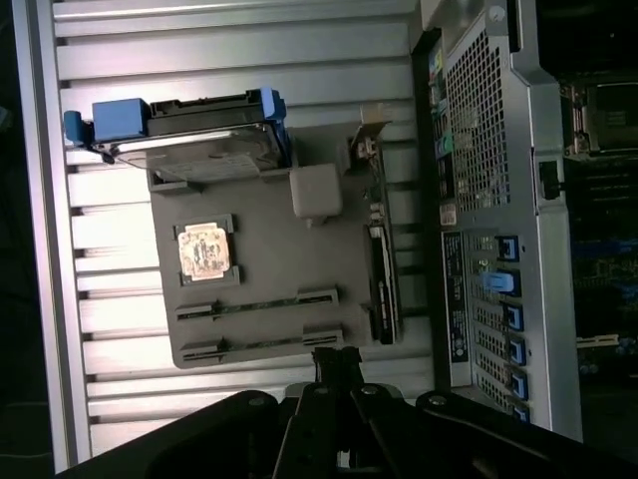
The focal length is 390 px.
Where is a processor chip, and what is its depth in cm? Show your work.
Location: (204, 254)
Edges: (200, 223), (207, 280)
Size in pixels = √((207 - 200)² + (280 - 223)²) = 57 px
Real size ≈ 5.1 cm
Depth = focal length · real size / size in pixels = 390 · 5.1 / 57 = 34.9 cm
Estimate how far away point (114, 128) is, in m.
0.209
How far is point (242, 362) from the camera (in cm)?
37.1
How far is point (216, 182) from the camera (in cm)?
36.0
